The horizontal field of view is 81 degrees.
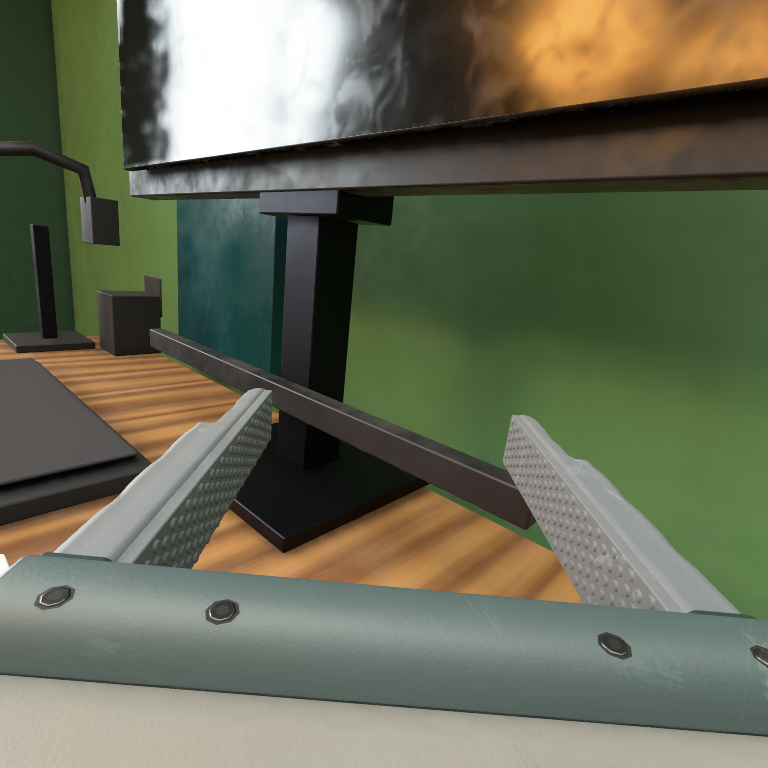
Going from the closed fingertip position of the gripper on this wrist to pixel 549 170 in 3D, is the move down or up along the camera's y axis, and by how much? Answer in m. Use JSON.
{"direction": "up", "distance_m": 0.142}

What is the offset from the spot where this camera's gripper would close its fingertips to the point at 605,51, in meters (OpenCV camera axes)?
(0.102, -0.177, 0.007)

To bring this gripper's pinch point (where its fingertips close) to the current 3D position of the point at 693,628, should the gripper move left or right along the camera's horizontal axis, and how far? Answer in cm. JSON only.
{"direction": "right", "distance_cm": 4.7}

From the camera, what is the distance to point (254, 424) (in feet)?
0.573

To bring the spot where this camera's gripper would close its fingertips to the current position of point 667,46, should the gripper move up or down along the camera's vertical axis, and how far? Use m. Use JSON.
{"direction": "up", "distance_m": 0.168}

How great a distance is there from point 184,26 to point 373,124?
313mm

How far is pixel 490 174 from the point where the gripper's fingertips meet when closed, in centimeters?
18.0

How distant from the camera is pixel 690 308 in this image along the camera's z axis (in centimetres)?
48.5

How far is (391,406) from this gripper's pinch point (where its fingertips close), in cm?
59.0

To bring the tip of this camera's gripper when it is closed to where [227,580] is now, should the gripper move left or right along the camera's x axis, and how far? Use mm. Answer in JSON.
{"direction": "left", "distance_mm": 28}

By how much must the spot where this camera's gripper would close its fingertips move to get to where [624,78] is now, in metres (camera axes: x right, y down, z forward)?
(0.109, -0.162, 0.003)

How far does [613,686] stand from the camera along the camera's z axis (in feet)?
0.200

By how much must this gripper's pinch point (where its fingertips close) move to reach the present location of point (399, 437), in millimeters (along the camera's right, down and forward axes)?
(8, 20, 124)

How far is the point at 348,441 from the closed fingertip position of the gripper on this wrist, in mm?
167

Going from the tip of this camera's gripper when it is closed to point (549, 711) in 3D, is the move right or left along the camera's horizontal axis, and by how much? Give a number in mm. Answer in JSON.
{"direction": "right", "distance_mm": 18}

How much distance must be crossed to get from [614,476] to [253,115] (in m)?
0.558

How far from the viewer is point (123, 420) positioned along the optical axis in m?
0.595

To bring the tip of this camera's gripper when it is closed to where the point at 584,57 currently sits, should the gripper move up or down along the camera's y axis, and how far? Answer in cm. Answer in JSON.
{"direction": "up", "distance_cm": 17.9}

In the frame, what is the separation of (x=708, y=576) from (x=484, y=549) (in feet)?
0.980

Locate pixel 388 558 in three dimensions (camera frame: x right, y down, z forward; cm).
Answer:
(0.4, 14.5, 37.6)
